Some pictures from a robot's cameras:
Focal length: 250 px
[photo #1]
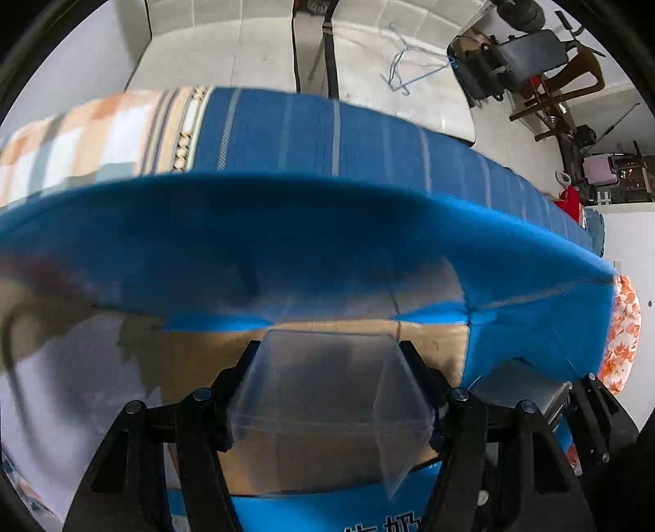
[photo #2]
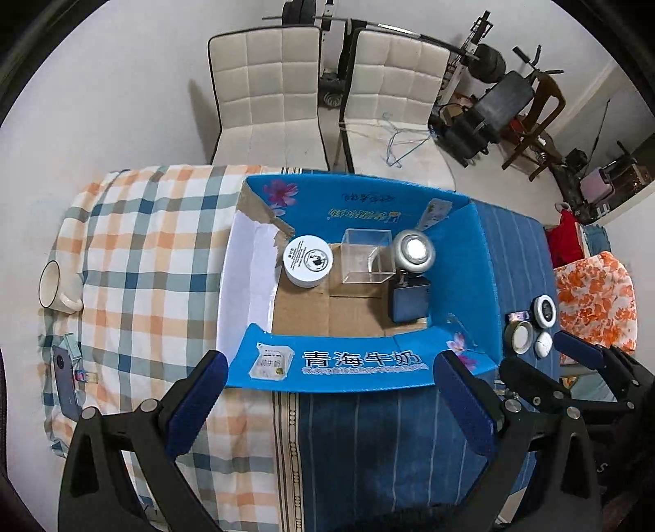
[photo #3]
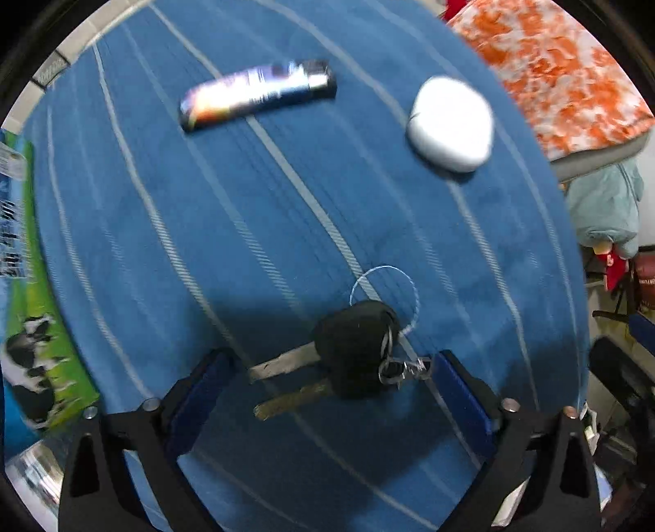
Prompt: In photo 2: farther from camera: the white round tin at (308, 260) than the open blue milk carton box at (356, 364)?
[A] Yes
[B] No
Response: A

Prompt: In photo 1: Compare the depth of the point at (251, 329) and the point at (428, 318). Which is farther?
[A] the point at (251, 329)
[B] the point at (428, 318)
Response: B

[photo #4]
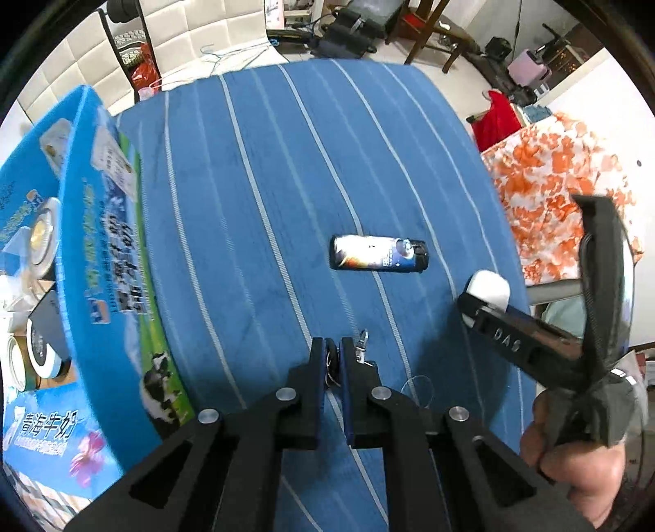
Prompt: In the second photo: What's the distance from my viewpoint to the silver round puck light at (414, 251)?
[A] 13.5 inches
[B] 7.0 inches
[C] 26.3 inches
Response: A

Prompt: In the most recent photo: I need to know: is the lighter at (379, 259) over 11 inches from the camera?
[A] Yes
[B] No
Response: B

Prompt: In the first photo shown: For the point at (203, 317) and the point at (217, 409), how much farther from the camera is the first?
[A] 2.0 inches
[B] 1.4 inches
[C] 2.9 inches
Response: A

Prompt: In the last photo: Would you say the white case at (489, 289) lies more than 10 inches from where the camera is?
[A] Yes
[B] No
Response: B

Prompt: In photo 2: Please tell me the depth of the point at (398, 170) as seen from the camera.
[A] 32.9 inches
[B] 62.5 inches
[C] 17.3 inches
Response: A

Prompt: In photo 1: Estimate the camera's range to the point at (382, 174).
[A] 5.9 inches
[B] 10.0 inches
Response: A

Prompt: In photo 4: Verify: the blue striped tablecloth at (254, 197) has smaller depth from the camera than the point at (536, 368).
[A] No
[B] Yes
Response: A

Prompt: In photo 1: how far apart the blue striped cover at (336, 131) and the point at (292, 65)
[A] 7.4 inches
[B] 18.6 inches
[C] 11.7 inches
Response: B

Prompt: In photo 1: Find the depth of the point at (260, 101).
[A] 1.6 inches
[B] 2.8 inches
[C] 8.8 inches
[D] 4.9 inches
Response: D

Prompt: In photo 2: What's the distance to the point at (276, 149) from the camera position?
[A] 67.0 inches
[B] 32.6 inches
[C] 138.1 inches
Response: B

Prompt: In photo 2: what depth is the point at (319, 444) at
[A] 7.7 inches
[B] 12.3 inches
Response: B

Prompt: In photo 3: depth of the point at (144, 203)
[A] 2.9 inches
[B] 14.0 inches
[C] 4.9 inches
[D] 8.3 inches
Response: C

